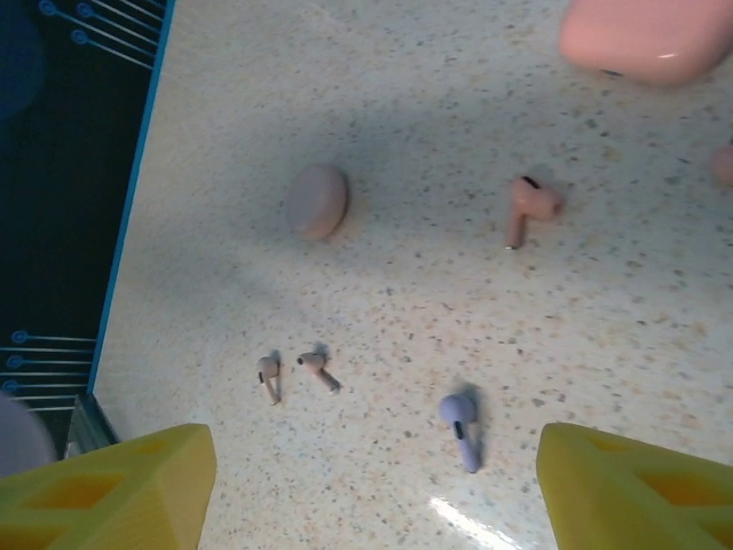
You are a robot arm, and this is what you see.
1. Looking at the gripper, is the coral case near (647,39) off to its left or its right?
Easy: right.
2. how far do the fingers have to go forward to get to the coral case near (647,39)
A rough figure will do.
10 cm or so.
3. To center the gripper's aim on the coral earbud near (527,206), which vertical direction in the camera picture?
Up.
4. The coral earbud near (527,206): still ahead of the fingertips after they advance 5 cm in the direction they face? Return a boolean.
true
5. Q: lateral offset of the coral earbud near (527,206) from the end effector's fingertips. A rough figure will do.
Best guess: 6 cm to the right.
